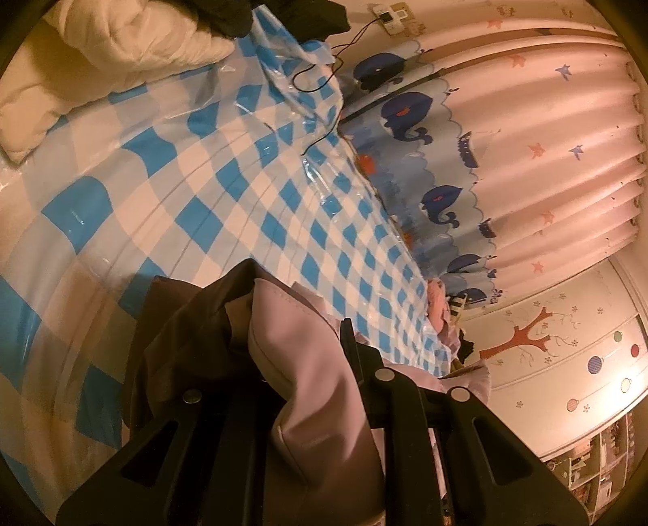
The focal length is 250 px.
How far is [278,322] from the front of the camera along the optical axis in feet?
0.252

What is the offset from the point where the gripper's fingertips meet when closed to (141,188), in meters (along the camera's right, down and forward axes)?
(-0.163, -0.104, 0.044)

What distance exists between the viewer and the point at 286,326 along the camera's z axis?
7.7 cm

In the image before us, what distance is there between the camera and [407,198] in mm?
1069

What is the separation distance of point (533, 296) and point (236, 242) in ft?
7.265

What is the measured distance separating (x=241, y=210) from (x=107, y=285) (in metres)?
0.225

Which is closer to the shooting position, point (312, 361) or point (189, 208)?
point (312, 361)

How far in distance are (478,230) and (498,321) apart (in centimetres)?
101.5

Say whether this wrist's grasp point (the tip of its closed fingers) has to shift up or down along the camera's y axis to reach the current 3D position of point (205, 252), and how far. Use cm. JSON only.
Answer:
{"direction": "up", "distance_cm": 4.8}

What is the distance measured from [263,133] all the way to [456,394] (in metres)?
0.453

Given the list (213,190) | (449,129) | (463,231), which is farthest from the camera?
(463,231)

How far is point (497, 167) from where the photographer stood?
0.867m

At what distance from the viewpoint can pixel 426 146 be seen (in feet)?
2.801

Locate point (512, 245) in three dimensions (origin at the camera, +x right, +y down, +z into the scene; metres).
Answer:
(1.103, -0.110, 1.136)

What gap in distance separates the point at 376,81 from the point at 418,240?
2.617ft

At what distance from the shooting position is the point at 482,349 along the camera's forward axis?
1562 mm

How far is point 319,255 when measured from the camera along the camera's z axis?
1.679 feet

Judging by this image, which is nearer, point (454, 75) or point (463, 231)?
point (454, 75)

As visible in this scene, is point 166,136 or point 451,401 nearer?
point 451,401

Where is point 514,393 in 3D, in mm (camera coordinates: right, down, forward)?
(1355, 911, 1183)

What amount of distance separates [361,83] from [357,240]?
0.628 metres

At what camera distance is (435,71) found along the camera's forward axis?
0.624 m

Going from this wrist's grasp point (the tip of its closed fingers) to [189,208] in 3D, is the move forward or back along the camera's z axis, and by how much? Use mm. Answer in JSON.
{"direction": "forward", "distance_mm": 102}

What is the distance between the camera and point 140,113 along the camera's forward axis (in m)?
0.159

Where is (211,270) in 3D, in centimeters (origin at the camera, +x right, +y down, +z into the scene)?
(-11.9, 0.6, 25.0)

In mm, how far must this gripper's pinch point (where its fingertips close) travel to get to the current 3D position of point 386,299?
650

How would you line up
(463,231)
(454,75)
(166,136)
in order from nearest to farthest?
1. (166,136)
2. (454,75)
3. (463,231)
